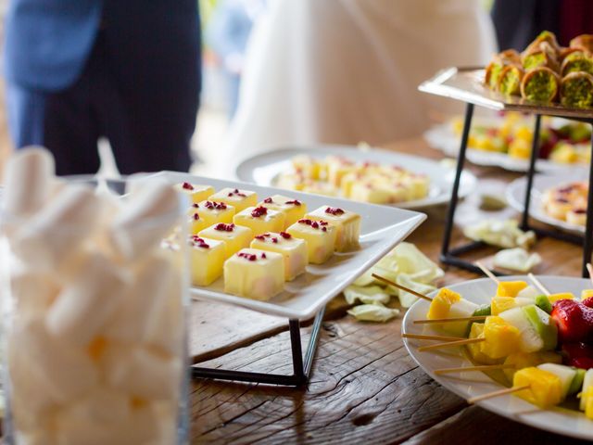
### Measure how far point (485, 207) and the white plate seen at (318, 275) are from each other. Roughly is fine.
445 mm

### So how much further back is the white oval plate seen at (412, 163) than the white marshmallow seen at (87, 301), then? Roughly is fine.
684 mm

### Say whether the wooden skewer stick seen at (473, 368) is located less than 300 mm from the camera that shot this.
no

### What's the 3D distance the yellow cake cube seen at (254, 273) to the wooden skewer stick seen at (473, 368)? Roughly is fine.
146 mm

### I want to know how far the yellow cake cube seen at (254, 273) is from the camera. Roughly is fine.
733 mm

